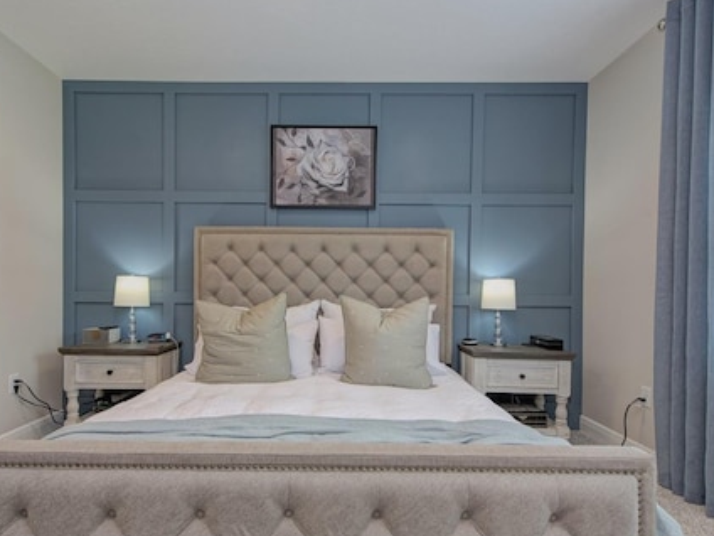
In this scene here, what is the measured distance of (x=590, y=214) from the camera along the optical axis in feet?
12.6

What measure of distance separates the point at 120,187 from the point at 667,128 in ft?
12.4

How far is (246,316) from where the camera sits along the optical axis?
9.52 feet

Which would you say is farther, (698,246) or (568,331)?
(568,331)

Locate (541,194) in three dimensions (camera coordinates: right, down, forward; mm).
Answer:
(1446, -563, 3932)

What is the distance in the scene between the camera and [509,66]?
3689mm

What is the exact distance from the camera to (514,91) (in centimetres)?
395

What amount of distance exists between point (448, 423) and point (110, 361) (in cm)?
256

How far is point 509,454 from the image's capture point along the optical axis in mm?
1331

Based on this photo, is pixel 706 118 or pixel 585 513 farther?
pixel 706 118

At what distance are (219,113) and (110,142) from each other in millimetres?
908

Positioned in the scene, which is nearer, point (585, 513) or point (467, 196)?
point (585, 513)

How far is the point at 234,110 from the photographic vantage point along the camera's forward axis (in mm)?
3896

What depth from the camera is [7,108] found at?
10.7 feet

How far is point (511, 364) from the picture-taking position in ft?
11.1

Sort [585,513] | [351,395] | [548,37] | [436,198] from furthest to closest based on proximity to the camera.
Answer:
[436,198] > [548,37] > [351,395] > [585,513]

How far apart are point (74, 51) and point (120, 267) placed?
156cm

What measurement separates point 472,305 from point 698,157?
1766 mm

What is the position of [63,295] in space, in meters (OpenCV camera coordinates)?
(-2.35, 0.23, 3.77)

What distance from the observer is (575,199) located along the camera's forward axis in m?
3.93

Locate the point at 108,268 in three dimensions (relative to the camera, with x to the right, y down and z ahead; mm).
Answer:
(-2004, 16, 3827)

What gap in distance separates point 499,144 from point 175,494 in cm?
351

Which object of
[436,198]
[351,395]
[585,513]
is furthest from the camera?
[436,198]
